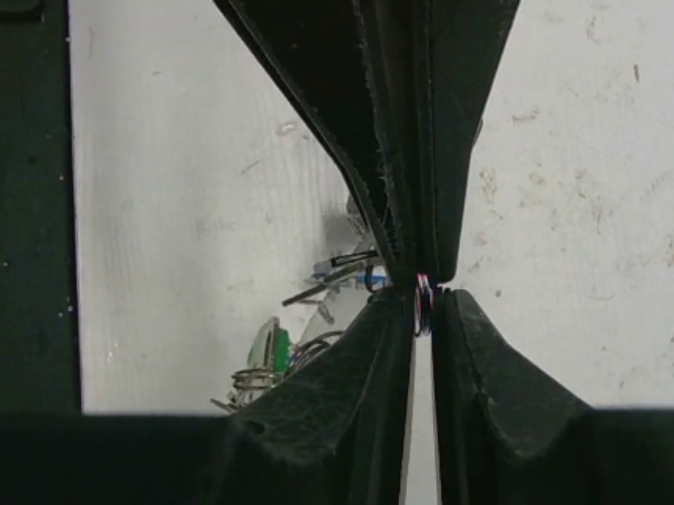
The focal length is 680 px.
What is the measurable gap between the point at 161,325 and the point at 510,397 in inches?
11.70

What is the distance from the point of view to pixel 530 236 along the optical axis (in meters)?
0.400

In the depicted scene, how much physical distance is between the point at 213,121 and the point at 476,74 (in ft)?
0.955

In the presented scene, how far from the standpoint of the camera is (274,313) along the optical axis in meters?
0.368

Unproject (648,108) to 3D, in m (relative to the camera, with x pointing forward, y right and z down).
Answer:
(0.428, 0.209, -0.097)

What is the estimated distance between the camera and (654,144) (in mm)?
426

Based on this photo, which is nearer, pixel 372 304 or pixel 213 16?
pixel 372 304

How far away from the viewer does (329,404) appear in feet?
0.274

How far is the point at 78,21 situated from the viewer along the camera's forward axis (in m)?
0.372

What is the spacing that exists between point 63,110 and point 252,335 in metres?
0.150

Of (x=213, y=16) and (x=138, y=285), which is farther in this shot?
(x=213, y=16)

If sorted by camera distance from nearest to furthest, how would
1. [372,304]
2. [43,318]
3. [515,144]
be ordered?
1. [372,304]
2. [43,318]
3. [515,144]

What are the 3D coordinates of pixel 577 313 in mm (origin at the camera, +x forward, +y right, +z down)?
(399, 147, 37)

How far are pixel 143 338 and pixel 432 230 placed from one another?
26.1 cm

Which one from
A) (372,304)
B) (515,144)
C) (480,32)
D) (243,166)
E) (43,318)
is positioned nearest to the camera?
(480,32)

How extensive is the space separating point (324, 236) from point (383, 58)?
0.278m

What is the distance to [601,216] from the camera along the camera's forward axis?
1.347 ft

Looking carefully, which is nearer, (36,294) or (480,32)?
(480,32)

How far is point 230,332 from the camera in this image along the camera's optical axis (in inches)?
14.31

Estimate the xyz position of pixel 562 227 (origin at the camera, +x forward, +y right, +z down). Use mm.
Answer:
(405, 139, -15)

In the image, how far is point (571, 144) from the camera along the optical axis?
414mm

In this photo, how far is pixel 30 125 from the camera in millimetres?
359
